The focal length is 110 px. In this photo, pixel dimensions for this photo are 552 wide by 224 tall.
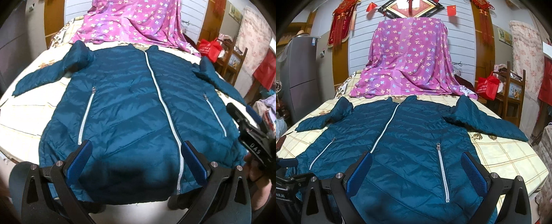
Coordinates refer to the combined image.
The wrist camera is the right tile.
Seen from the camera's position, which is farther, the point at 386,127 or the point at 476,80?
the point at 476,80

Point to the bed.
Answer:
[509, 154]

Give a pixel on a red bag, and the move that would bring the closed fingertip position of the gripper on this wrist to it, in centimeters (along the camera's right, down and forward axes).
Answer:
[488,86], offset (83.7, -44.4, 82.4)

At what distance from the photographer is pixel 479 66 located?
3.586 feet

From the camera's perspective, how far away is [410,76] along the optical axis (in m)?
1.08

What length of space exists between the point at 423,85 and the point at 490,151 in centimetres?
96.3

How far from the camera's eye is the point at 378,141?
0.30 metres

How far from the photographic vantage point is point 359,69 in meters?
1.19

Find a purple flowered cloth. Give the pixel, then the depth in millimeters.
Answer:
[410, 60], 1033 millimeters

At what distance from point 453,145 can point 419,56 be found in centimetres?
106.9

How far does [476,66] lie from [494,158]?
1356 mm

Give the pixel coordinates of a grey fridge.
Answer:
(298, 74)

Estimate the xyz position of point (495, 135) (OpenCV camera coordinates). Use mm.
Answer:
(323, 54, 333)

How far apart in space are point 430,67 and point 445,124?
0.89 m

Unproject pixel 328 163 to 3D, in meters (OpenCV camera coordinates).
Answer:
(-0.220, 0.105, 0.191)

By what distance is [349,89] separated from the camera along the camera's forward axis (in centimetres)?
100.4

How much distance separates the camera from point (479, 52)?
1.00 meters

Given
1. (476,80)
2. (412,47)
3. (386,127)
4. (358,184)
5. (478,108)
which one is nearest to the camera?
(358,184)

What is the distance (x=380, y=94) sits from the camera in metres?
0.90

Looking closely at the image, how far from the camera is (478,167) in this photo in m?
0.07

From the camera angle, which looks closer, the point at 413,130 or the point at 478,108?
the point at 413,130
